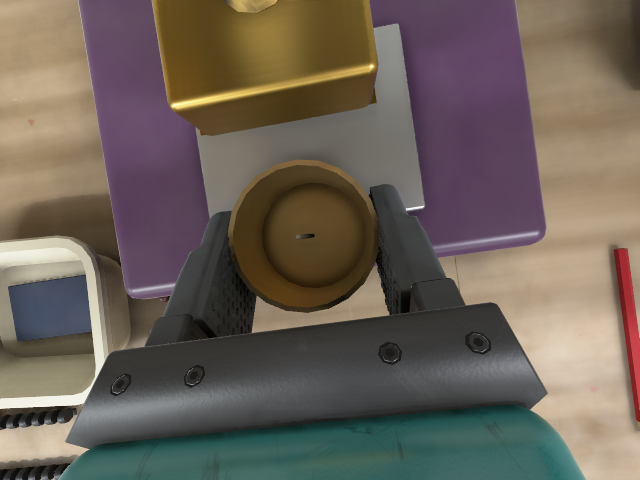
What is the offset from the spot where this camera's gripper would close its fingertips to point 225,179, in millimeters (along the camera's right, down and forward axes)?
(-48, -30, 29)

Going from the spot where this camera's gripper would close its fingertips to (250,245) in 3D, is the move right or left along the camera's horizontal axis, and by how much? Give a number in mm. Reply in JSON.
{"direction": "left", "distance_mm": 26}

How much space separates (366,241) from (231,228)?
0.213ft

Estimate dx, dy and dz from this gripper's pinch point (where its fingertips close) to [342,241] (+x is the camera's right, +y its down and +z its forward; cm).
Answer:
(1.6, 0.5, 1.3)

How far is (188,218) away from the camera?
17.3cm

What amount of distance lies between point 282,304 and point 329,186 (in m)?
0.07

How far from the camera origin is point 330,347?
6.3 centimetres

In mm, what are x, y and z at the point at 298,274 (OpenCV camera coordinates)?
(-11, 18, 147)

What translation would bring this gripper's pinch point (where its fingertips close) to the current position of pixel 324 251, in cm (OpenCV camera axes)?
(0.7, 1.0, 1.4)

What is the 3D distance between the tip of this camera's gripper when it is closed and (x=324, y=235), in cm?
1.6

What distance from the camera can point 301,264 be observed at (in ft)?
0.48

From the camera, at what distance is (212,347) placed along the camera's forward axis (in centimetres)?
6.8

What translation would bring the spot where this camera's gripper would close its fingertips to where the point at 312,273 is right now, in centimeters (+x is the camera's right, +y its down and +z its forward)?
(0.1, 2.1, 1.5)

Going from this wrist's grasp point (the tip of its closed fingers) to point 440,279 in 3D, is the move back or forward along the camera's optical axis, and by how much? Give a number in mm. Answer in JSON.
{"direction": "back", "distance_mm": 55}

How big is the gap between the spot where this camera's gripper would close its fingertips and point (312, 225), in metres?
0.01

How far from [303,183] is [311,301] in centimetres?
6.0

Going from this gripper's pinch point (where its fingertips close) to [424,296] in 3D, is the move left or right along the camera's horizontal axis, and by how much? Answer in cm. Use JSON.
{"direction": "right", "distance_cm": 3.2}

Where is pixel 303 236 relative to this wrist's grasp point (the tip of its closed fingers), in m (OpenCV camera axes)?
(-0.001, 0.003, -0.026)

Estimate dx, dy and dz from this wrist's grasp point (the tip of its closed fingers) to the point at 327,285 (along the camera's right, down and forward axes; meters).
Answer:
(0.009, 0.027, 0.015)

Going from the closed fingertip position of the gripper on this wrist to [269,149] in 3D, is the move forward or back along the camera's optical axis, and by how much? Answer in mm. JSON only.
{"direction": "forward", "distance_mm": 27}
